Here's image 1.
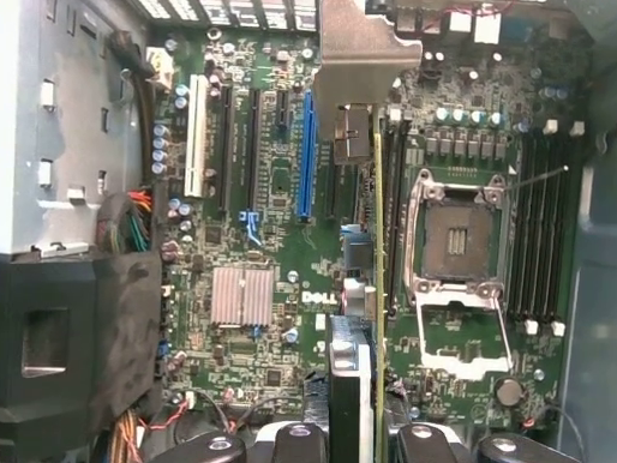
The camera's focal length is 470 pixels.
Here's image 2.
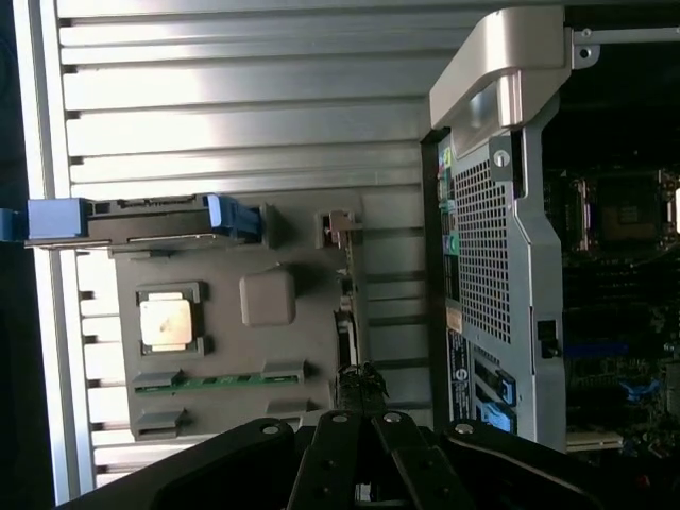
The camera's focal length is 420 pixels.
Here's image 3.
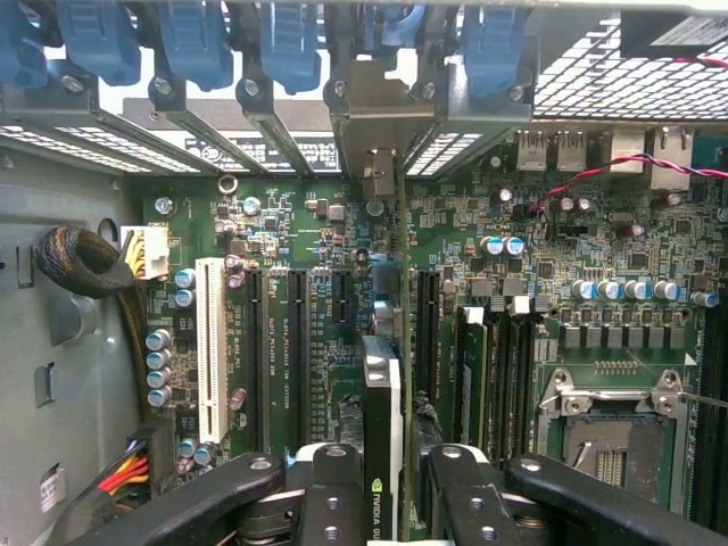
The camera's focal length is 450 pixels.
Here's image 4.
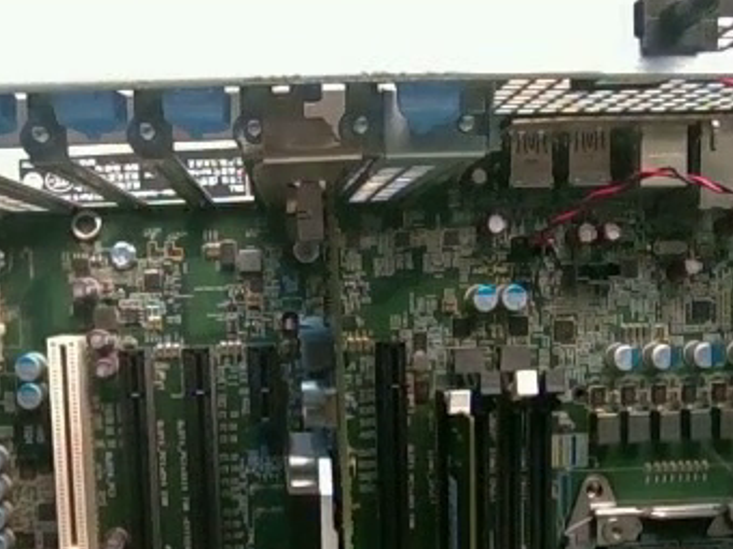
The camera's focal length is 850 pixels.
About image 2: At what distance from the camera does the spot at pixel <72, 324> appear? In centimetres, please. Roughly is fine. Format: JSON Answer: {"value_cm": 37}
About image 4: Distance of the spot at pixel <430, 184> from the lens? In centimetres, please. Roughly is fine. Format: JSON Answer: {"value_cm": 22}
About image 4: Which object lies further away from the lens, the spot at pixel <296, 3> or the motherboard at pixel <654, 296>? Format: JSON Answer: {"value": "motherboard at pixel <654, 296>"}
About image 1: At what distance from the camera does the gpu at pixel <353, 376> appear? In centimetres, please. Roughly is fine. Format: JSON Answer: {"value_cm": 12}
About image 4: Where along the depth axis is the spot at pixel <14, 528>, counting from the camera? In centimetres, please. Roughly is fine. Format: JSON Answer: {"value_cm": 26}
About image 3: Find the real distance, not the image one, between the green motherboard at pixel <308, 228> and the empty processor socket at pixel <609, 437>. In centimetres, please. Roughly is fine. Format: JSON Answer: {"value_cm": 18}
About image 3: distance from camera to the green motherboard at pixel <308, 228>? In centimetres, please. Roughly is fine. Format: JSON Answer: {"value_cm": 21}
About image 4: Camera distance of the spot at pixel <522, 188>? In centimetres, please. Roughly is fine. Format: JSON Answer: {"value_cm": 28}
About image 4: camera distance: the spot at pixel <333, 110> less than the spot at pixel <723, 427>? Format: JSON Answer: {"value": true}
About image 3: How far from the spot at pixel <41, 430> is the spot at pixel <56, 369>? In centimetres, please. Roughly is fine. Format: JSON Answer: {"value_cm": 2}
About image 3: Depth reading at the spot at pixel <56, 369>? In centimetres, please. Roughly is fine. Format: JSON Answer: {"value_cm": 16}
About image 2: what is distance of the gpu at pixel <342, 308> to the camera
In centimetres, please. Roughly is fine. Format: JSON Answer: {"value_cm": 31}
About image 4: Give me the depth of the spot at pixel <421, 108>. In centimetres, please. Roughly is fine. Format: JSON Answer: {"value_cm": 16}
